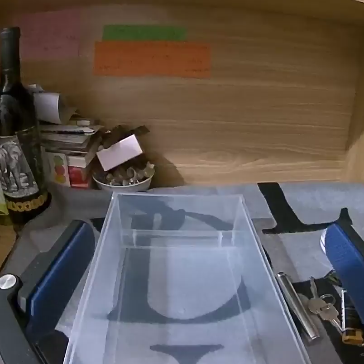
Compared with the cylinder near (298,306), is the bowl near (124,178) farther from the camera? yes
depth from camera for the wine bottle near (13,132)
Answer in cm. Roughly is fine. approximately 30 cm
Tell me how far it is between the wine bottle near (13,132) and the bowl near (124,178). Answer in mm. approximately 192 mm
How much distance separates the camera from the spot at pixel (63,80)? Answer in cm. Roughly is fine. approximately 45 cm
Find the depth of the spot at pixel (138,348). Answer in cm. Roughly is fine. approximately 23 cm
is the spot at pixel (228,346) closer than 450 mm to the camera yes
